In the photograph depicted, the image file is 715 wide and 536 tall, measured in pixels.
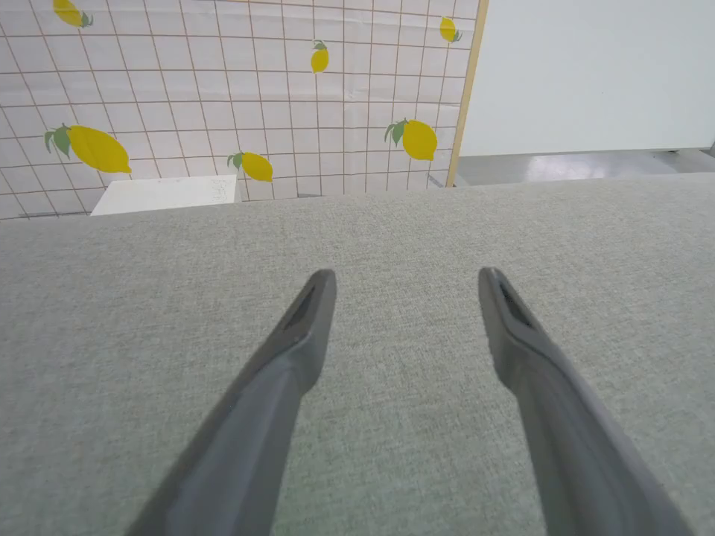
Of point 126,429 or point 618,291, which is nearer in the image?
point 126,429

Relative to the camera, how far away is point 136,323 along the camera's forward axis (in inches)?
6.40

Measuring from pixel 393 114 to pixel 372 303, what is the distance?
62.7cm

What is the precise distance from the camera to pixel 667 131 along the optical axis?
3.540ft

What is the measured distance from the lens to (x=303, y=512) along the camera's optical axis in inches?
4.18

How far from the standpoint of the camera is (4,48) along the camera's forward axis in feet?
1.737

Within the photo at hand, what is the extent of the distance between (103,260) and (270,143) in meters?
0.555

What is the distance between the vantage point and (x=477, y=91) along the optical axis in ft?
2.842

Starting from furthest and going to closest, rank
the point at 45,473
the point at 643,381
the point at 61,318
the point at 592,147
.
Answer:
1. the point at 592,147
2. the point at 61,318
3. the point at 643,381
4. the point at 45,473

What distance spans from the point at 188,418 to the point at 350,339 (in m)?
0.063

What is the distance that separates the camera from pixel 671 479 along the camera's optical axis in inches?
4.25

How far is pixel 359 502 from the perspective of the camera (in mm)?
108

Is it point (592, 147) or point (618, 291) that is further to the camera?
point (592, 147)

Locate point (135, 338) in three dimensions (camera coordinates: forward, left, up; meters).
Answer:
(0.156, 0.090, -0.028)

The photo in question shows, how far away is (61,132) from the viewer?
2.034 ft

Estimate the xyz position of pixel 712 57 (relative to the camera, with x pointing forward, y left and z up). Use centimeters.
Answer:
(93.6, -107.1, 63.8)

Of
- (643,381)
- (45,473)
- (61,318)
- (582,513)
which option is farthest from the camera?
(61,318)

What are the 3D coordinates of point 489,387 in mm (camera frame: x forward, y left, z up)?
(136, -50, -46)

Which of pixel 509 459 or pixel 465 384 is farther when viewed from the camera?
pixel 465 384

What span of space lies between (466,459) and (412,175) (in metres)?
0.743

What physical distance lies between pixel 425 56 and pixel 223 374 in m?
0.688

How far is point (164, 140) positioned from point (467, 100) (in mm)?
580

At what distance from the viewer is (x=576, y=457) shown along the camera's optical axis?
59mm
